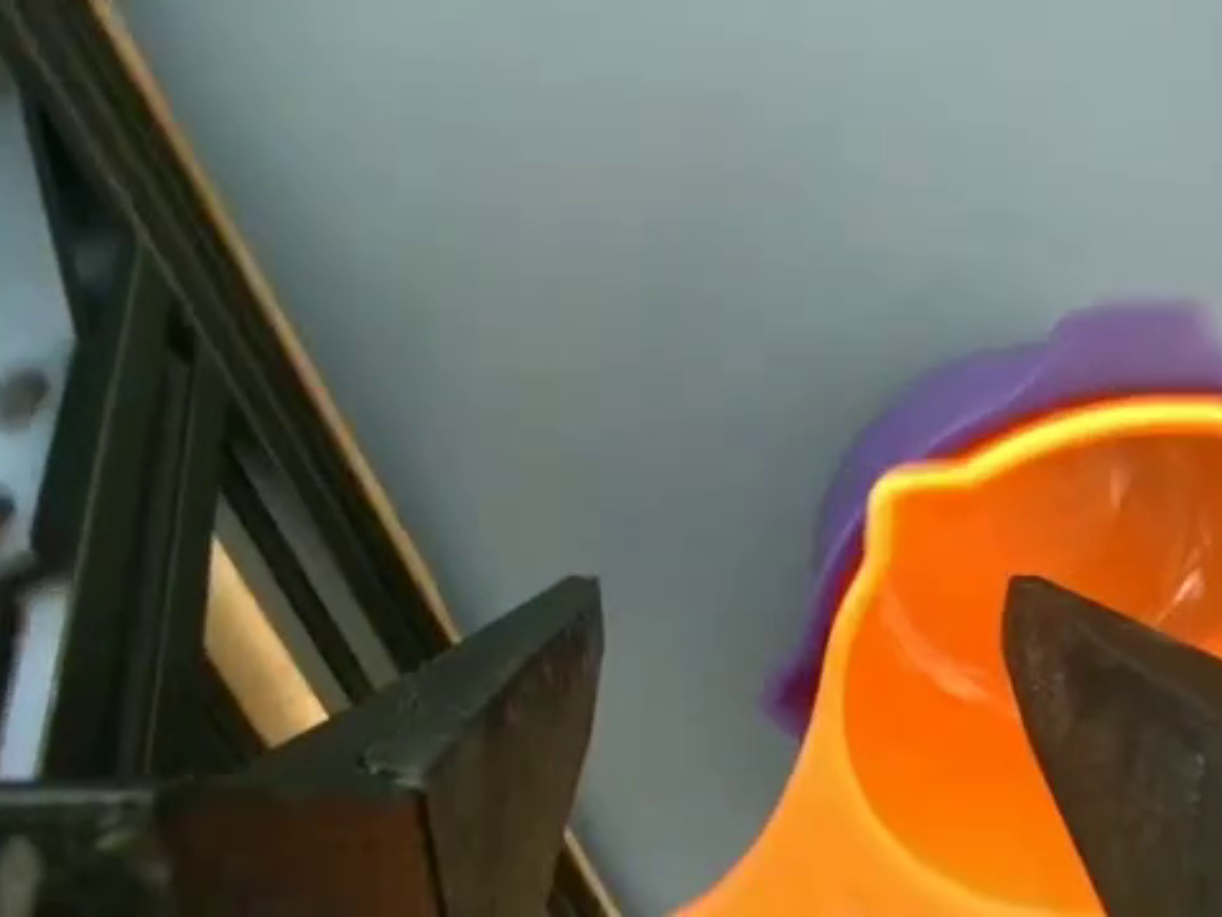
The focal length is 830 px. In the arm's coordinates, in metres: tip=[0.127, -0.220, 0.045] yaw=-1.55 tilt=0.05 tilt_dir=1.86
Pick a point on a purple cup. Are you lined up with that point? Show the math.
Purple cup: at (1126, 347)
Where the gripper would land: (798, 466)
Gap right in the picture: about 0.055 m
Gap up in the picture: about 0.026 m
Picture right, in the arm's axes = (cos(yaw), sin(yaw)) = (cos(-1.55), sin(-1.55)) = (0.021, -1.000)
Picture up, in the arm's axes = (-sin(yaw), cos(yaw)) = (1.000, 0.021)
Move = gap right * picture right + gap up * picture up = 0.055 * (0.021, -1.000) + 0.026 * (1.000, 0.021) = (0.027, -0.054) m
New position = tip + move = (0.127, -0.220) + (0.027, -0.054) = (0.154, -0.274) m
Distance to move = sqrt(0.027^2 + (-0.054)^2) = 0.060 m
Lined up (within 0.02 m)? 0.060 >= 0.02, so no
